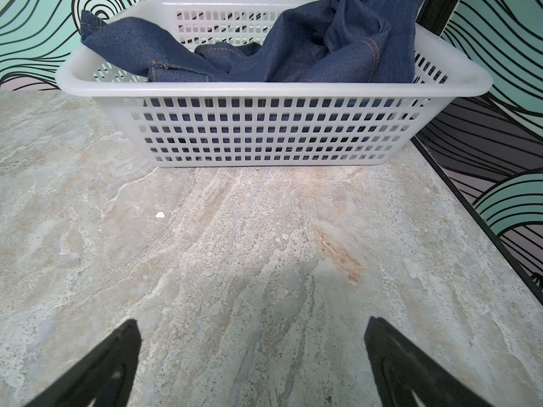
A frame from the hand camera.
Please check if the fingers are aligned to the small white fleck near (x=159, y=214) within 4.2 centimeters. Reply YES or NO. NO
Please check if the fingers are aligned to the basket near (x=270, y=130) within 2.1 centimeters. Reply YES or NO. NO
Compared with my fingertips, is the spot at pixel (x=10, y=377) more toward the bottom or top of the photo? The spot at pixel (x=10, y=377) is nearer the bottom of the photo than the fingertips.
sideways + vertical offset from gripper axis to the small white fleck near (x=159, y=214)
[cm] You'd move 8.8 centimeters left and 2.1 centimeters down.
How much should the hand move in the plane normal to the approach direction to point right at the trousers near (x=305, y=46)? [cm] Shift 6.8 centimeters right and 12.3 centimeters up.
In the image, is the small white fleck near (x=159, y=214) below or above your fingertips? In the image, the small white fleck near (x=159, y=214) is above the fingertips.
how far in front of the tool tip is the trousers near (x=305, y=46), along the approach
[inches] 10.9 inches ahead.
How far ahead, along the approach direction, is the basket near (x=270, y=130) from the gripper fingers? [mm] The basket near (x=270, y=130) is 155 millimeters ahead.
